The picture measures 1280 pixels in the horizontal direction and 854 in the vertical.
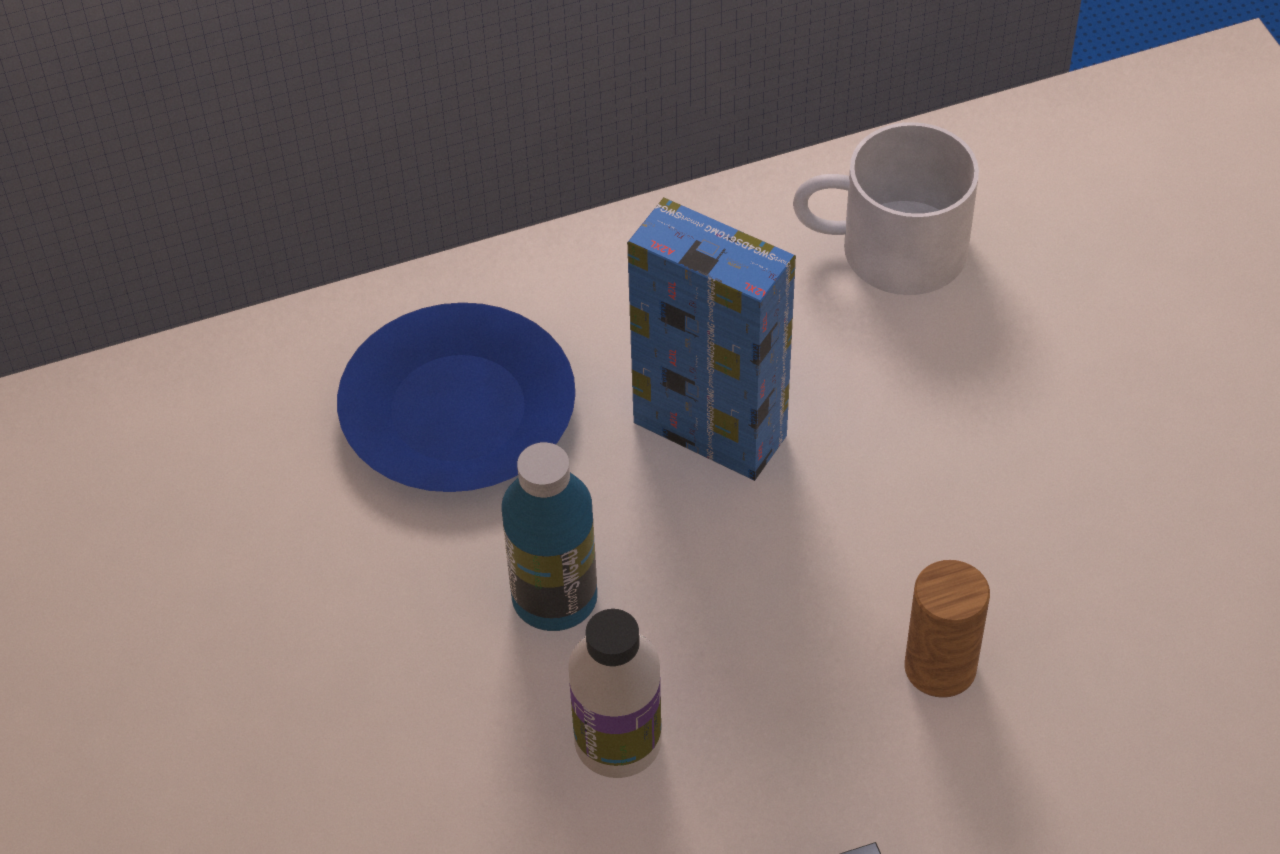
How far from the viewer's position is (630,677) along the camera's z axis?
53.82 inches

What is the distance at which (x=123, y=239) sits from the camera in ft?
6.37

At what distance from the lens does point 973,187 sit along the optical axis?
160.9 cm

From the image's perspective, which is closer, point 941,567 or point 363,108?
point 941,567

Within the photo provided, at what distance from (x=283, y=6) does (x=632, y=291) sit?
1.570 feet

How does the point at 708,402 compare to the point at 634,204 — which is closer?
the point at 708,402

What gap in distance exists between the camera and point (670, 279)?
1455 millimetres

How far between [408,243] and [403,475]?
544 mm

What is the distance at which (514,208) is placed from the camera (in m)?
2.08

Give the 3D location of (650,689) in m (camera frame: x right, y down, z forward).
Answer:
(0.006, 0.149, 1.378)

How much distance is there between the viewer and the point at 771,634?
149.7 centimetres

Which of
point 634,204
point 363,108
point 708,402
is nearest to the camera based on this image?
point 708,402

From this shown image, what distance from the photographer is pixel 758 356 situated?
1.46 metres

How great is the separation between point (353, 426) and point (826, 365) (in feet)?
1.04

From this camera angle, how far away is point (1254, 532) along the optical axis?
153.6 cm

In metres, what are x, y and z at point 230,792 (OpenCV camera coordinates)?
(-0.243, 0.217, 1.439)

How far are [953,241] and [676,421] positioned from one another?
0.23 m
